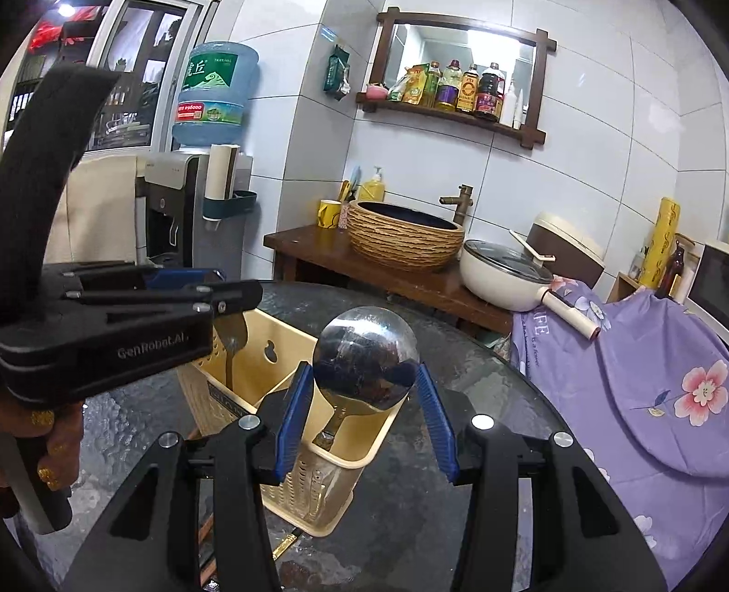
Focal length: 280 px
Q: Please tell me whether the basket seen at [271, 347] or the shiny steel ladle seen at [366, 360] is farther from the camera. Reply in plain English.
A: Depth comparison of the basket seen at [271, 347] and the shiny steel ladle seen at [366, 360]: the farther is the basket.
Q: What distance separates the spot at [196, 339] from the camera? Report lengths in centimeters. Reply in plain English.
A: The depth of the spot at [196, 339] is 8.3 cm.
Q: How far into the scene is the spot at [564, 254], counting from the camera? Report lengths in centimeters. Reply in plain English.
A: In this image, the depth of the spot at [564, 254] is roughly 71.3 cm.
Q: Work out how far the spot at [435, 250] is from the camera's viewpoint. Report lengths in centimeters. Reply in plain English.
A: The distance from the camera to the spot at [435, 250] is 77.0 cm.
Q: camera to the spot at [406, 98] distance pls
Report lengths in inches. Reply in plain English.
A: From the viewpoint of this photo, the spot at [406, 98] is 34.9 in away.
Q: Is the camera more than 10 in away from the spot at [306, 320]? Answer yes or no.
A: Yes
